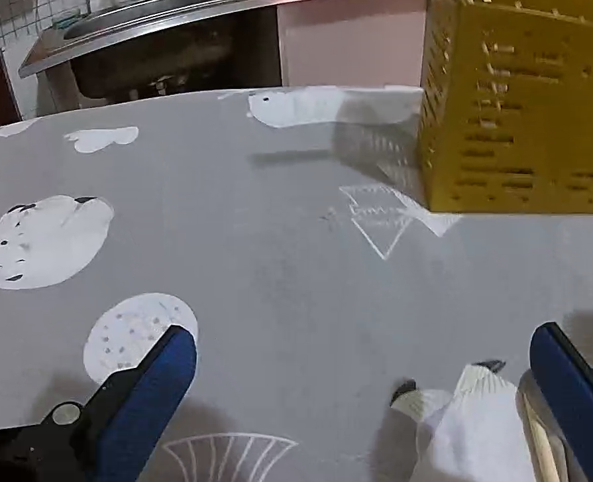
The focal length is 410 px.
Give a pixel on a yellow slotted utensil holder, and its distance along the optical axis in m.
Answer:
(546, 111), 0.184 m

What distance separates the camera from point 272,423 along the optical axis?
0.502 ft

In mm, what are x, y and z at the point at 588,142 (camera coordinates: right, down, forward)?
(170, -57, 191)

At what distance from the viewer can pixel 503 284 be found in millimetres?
192

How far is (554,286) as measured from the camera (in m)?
0.185

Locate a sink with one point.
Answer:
(142, 15)

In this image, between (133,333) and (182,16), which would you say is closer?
(133,333)

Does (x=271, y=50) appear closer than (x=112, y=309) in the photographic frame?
No

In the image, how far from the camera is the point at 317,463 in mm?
140

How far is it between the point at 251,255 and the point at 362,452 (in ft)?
0.390

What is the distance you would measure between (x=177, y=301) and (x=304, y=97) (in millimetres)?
223

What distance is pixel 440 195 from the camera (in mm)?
233

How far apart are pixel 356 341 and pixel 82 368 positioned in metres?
0.133

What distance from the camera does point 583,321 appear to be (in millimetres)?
166

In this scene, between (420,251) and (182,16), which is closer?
(420,251)

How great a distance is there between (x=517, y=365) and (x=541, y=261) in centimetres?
7.2

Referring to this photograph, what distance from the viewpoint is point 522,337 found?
168mm

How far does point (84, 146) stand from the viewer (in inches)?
12.86

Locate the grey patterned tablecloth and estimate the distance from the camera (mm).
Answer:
[262, 257], 220 mm

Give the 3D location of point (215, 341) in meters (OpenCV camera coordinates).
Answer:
(-0.038, 0.046, 0.184)
